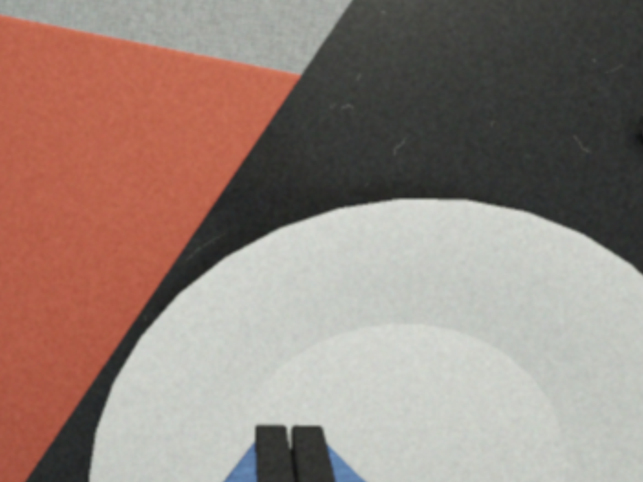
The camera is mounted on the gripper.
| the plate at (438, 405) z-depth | 255 millimetres |
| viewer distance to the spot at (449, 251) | 227 millimetres |
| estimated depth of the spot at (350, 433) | 253 millimetres |
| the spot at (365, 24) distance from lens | 219 millimetres |
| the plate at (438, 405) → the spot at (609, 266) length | 86 millimetres |
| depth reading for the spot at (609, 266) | 229 millimetres |
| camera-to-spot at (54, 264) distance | 225 millimetres |
